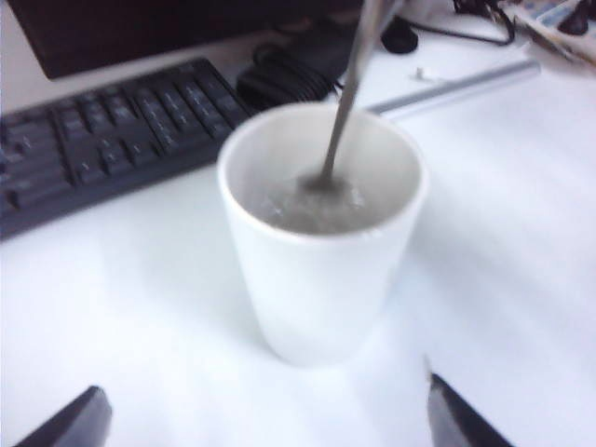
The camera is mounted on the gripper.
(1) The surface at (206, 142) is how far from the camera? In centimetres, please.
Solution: 33.0 cm
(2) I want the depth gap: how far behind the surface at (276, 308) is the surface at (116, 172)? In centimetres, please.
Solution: 12.1 cm
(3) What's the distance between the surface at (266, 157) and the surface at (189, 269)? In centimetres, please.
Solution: 12.5 cm
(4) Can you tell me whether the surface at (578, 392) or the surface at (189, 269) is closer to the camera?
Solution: the surface at (578, 392)
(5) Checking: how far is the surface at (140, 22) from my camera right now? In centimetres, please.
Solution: 28.9 cm
